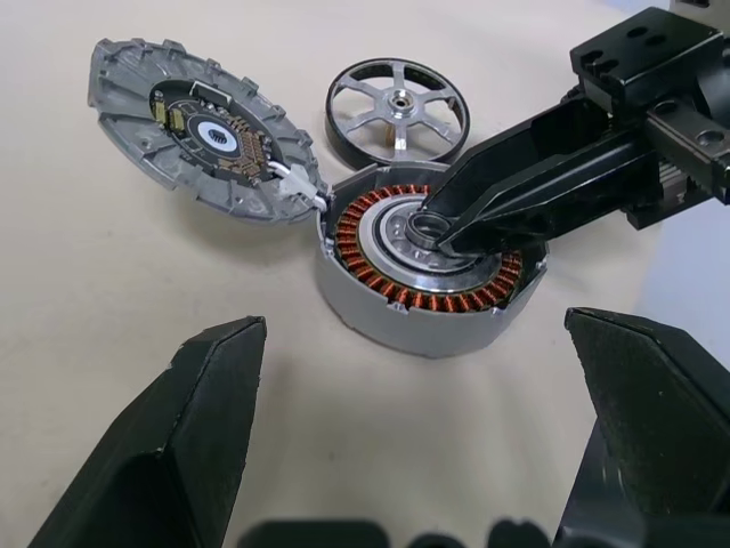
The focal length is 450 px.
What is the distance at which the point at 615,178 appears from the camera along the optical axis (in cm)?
12.9

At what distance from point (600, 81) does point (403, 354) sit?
10.3cm

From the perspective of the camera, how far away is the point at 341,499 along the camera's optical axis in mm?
122

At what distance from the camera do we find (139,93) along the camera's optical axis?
0.129 metres

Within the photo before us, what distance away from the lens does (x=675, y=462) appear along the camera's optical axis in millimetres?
69

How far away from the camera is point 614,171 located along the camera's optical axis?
128mm

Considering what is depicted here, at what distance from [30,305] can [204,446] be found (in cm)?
11.1

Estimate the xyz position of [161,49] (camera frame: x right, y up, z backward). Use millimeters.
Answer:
(-69, 77, -150)

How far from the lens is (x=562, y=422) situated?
0.484ft

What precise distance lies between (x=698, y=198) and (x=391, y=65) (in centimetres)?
14.8

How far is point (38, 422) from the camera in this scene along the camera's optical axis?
0.400 ft

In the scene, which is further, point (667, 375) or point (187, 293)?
point (187, 293)

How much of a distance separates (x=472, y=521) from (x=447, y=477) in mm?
13

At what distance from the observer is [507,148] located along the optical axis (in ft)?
0.512

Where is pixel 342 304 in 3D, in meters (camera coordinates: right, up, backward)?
(-0.008, -0.007, -0.144)

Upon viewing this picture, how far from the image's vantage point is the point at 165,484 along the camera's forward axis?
61 mm

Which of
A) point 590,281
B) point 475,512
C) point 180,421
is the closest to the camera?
point 180,421

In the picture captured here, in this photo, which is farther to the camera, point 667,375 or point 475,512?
point 475,512

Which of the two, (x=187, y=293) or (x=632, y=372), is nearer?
(x=632, y=372)

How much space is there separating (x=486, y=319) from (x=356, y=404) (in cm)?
4.8

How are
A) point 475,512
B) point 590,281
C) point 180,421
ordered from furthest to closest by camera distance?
point 590,281 > point 475,512 > point 180,421

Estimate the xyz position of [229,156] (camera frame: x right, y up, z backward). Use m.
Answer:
(-0.043, 0.039, -0.143)

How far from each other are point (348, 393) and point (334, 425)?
12mm
